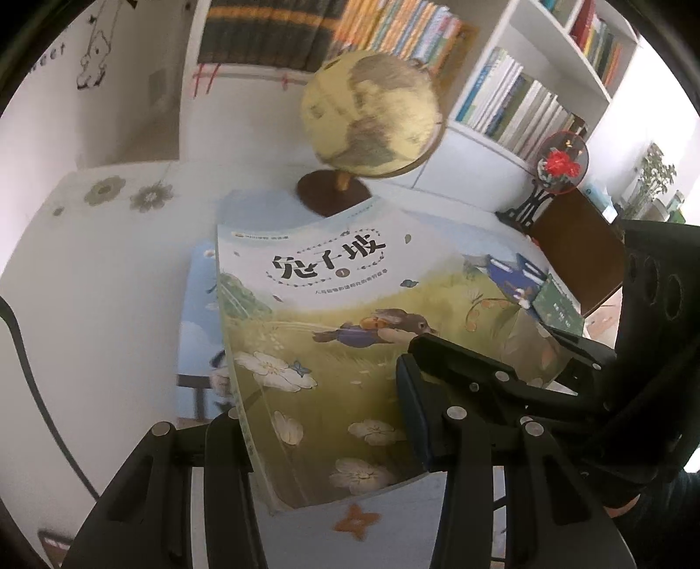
farther of the globe at (372, 114) and the surface at (316, 484) ... The globe at (372, 114).
the surface at (188, 185)–the surface at (383, 188) distance ... 37.4 cm.
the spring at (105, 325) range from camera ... Not in the image.
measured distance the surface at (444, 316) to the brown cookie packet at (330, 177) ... Not visible.
the surface at (123, 377) observed depth ... 18.2 cm.
the pale blue book at (199, 333) range from camera ... 20.7 cm.
